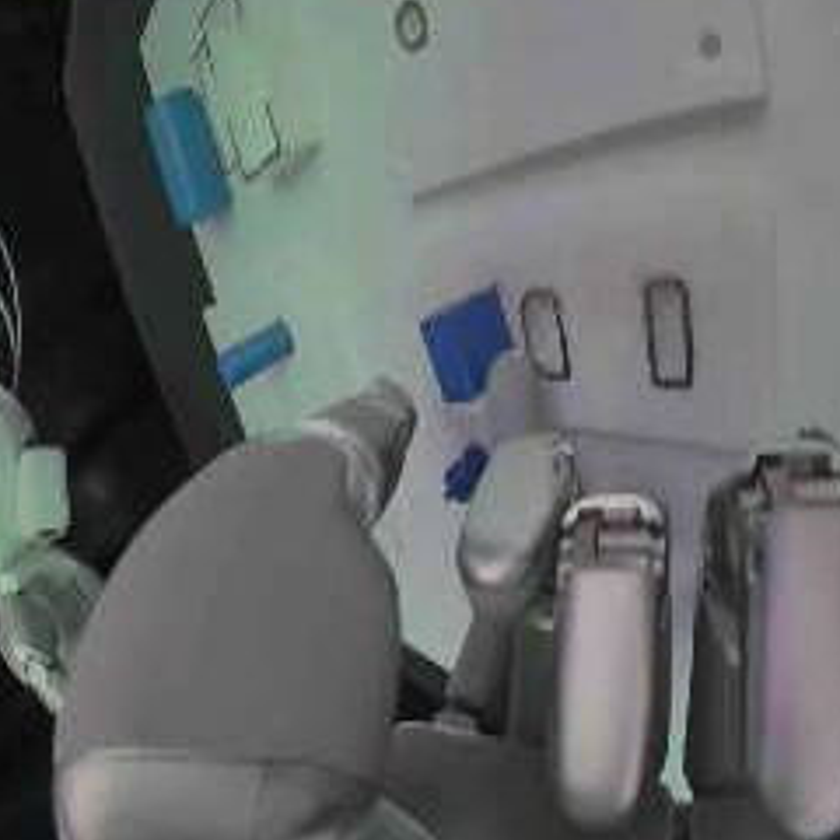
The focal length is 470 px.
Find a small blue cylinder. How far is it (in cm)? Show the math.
Position in the image: (183, 141)
Edge pixels: (168, 93), (204, 213)
Span in the image = √((204 − 168)² + (213 − 93)²) = 125 px
Real span ≈ 5.9 cm
Depth = focal length × real span / span in the image = 470 × 5.9 / 125 = 22.2 cm
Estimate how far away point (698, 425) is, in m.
0.11
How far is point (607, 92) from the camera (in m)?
0.09
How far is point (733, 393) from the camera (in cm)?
10.3
